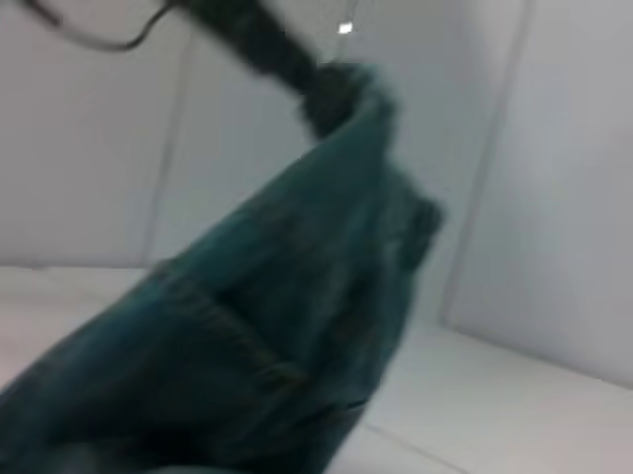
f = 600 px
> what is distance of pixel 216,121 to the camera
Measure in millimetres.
1026mm
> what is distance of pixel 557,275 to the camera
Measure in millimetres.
1019mm
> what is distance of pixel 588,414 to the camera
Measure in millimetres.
755mm
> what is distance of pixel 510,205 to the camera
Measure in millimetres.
1070mm
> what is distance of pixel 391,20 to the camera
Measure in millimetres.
1228mm
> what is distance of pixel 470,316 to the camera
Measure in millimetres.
1098mm
